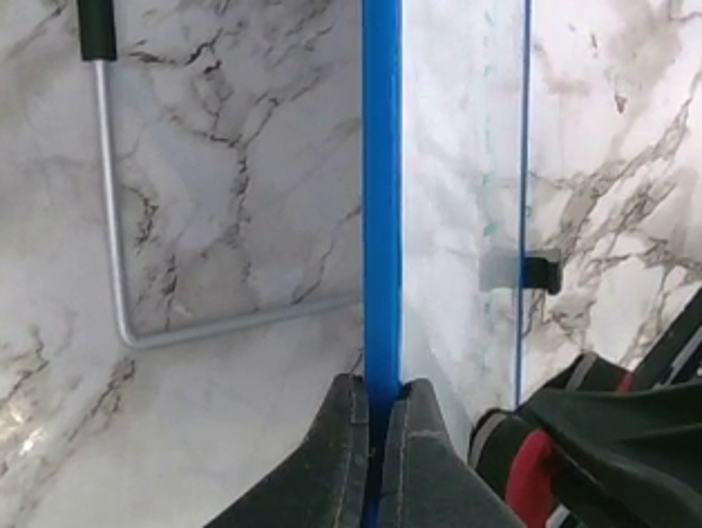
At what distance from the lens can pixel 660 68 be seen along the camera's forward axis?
1.299 ft

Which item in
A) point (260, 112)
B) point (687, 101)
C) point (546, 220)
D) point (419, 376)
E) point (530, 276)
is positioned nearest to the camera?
point (419, 376)

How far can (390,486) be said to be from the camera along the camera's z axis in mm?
96

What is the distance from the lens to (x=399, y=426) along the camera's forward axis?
0.119 m

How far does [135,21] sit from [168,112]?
0.029 m

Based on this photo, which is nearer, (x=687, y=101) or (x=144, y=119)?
(x=144, y=119)

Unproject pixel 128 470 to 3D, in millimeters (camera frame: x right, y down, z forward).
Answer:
(-72, 67, 290)

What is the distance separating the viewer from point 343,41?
311 millimetres

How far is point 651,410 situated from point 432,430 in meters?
0.140

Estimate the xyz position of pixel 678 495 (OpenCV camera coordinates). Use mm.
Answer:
(71, 50, 183)

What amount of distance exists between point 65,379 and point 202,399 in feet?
0.148

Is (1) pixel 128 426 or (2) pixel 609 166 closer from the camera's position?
(1) pixel 128 426

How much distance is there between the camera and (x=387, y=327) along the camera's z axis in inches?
5.33

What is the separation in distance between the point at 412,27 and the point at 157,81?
0.519 feet

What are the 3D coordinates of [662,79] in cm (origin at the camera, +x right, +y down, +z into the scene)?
(14.5, -8.6, 39.8)

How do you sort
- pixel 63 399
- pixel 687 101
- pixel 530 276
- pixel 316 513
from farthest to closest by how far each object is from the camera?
pixel 687 101
pixel 530 276
pixel 63 399
pixel 316 513

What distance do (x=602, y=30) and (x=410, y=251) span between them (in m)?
0.271

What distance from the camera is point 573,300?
383 mm

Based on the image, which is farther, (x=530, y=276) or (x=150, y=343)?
(x=530, y=276)

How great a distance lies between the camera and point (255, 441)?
1.021ft

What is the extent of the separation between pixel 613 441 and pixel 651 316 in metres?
0.201

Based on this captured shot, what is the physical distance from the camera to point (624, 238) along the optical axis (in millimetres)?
395

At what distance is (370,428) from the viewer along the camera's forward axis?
12.1 centimetres
